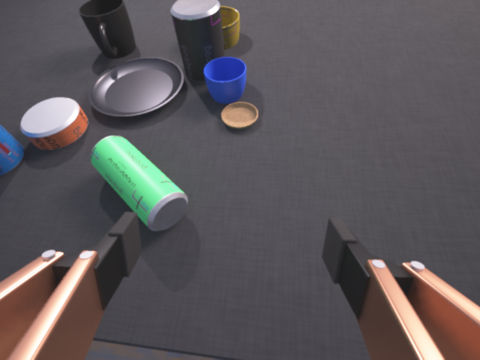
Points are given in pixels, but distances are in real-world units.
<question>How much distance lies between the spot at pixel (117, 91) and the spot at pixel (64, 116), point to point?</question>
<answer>10.7 cm</answer>
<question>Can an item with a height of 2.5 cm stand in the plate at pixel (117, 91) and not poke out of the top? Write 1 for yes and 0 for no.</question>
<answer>0</answer>
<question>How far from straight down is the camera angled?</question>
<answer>35 degrees</answer>
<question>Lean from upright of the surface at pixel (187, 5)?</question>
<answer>90 degrees</answer>
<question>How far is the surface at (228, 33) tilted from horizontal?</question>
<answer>87 degrees</answer>
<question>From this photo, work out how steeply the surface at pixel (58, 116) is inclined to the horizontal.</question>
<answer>0 degrees</answer>
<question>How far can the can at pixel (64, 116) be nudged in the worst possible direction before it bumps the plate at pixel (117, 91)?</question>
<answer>1.7 cm</answer>
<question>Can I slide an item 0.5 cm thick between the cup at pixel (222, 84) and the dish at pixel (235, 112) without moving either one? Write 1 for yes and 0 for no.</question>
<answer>1</answer>
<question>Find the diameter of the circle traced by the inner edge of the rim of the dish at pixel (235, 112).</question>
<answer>5.2 cm</answer>
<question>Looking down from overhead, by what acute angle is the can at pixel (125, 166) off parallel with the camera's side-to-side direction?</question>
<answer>44 degrees</answer>
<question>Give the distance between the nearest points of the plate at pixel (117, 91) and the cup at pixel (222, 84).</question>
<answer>4.4 cm</answer>
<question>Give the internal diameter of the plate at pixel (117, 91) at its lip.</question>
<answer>15.5 cm</answer>
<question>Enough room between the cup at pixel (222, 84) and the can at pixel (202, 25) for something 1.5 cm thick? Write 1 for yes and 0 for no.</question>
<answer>0</answer>
